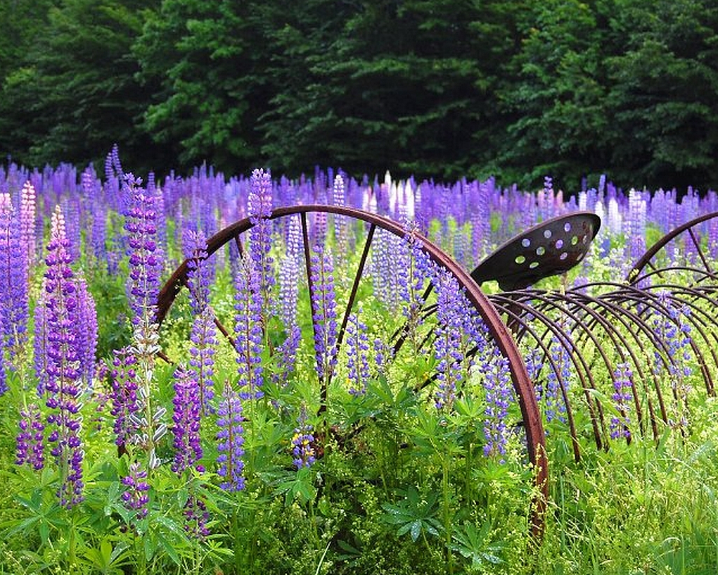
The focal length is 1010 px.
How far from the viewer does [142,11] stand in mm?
25153

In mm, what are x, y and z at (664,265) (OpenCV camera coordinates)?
(2542, -181, 8374)

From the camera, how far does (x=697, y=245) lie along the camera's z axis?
562 centimetres

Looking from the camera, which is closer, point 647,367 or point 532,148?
point 647,367

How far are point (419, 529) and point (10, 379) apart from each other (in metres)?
1.52

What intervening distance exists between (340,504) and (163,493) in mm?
676

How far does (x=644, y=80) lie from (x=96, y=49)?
15.3 m

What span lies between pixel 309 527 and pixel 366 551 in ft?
0.66

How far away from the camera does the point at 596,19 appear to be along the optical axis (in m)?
17.8

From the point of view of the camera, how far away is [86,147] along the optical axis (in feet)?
84.2

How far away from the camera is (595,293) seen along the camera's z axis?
6336 millimetres

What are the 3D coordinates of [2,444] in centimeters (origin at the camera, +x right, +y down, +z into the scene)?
(-131, 58, 369)

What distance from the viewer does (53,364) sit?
2.89 metres

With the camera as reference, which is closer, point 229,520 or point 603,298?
point 229,520

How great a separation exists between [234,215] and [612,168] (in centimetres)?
941

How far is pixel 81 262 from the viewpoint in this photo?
320 inches

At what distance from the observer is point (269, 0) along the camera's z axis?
2277 centimetres

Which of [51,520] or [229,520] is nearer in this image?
[51,520]

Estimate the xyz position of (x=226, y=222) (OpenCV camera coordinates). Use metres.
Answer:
(-1.18, -0.58, 8.94)

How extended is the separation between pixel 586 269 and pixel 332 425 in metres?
4.16

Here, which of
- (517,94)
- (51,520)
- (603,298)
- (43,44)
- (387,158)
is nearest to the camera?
(51,520)

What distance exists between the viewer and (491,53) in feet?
63.7

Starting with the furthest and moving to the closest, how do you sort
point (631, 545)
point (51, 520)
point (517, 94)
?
point (517, 94)
point (631, 545)
point (51, 520)
